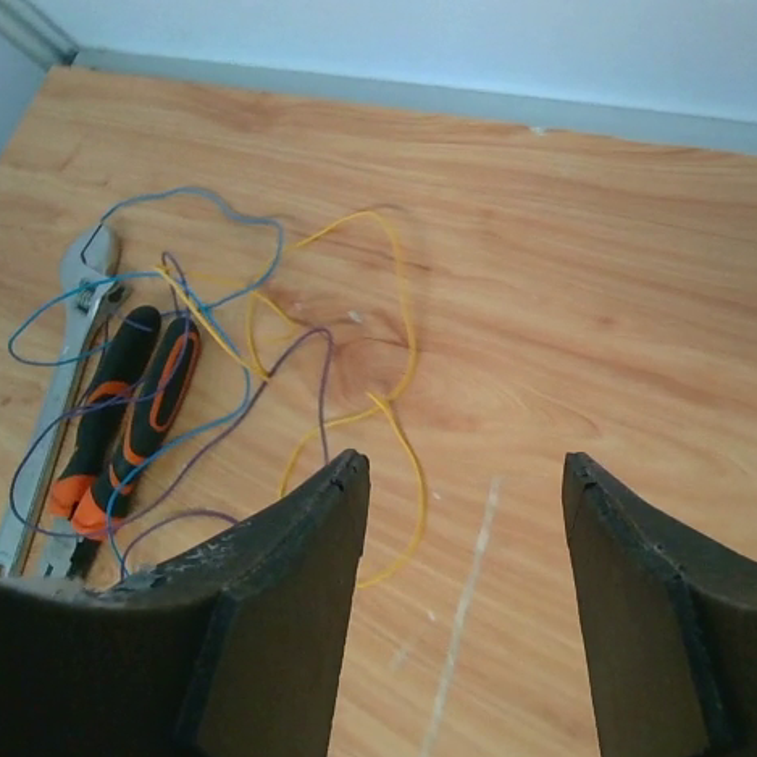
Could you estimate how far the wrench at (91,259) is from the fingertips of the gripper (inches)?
15.2 inches
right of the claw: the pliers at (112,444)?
No
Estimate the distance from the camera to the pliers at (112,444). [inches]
14.8 inches
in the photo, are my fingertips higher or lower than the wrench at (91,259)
Lower
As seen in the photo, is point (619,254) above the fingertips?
Yes
